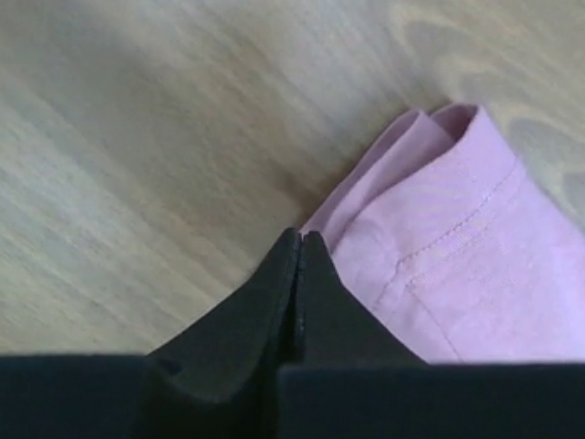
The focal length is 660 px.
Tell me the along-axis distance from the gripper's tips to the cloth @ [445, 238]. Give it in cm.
2.9 cm
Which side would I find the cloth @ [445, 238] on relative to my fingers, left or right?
Right
